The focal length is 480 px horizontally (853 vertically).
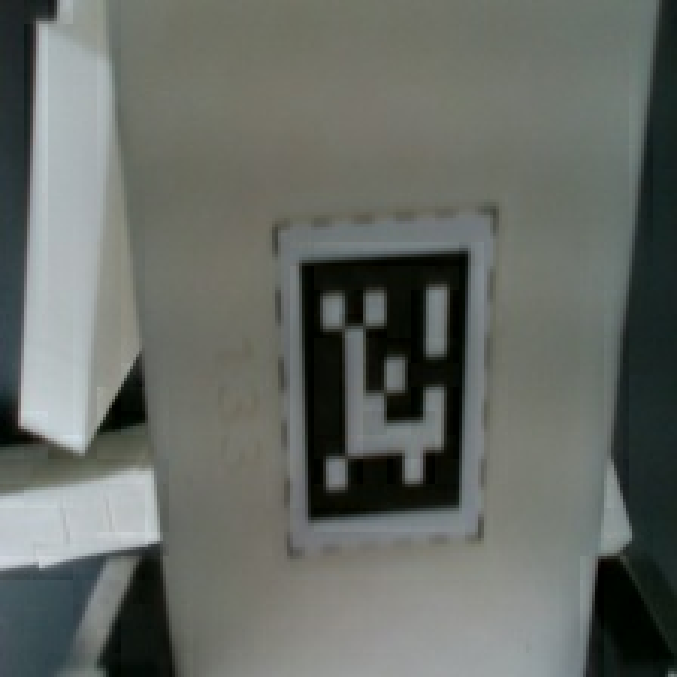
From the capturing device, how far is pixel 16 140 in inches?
8.43

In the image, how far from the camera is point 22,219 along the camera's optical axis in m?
0.220

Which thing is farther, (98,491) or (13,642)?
(13,642)

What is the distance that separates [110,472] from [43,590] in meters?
0.069

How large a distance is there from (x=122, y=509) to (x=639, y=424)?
0.256m

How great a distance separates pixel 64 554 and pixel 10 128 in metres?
0.112

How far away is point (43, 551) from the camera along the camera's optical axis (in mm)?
224

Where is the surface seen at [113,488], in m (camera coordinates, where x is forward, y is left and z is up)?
(0.216, 0.104, -0.039)

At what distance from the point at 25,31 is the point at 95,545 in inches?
5.19

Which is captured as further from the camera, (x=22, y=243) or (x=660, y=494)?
(x=660, y=494)

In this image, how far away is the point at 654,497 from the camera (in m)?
0.256

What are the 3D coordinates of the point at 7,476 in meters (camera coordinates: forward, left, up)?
(0.225, 0.158, -0.038)

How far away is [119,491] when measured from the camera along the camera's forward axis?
21.6 centimetres

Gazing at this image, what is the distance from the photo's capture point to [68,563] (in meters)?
0.243

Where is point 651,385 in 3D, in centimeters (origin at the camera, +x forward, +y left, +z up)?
(24.4, -15.7, -1.5)

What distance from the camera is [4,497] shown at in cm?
21.9

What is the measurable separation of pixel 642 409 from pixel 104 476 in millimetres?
264

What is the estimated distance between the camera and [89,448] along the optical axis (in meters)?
0.227

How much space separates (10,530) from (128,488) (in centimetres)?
5.9

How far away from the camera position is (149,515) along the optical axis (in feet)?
0.710
